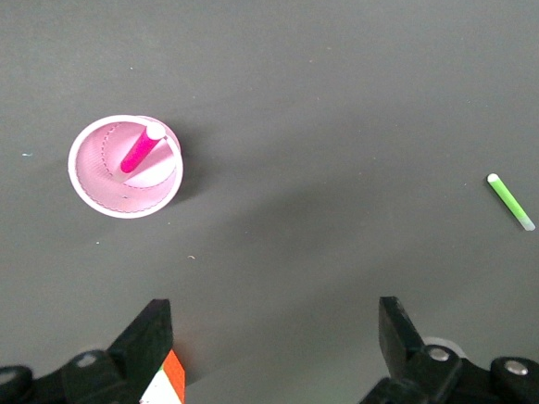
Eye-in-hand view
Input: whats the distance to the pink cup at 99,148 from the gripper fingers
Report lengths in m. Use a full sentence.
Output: Measured at the fingertips, my distance to the pink cup at 99,148 is 0.295m.
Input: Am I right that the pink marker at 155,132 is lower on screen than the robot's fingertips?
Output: No.
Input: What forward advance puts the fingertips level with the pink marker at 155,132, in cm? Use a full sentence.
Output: Projected onto the approach axis, the distance from the fingertips to the pink marker at 155,132 comes to 17.6cm.
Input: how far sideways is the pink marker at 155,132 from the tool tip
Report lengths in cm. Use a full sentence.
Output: For the fingers to line up with the pink marker at 155,132, the hand should shift 12.4cm left.
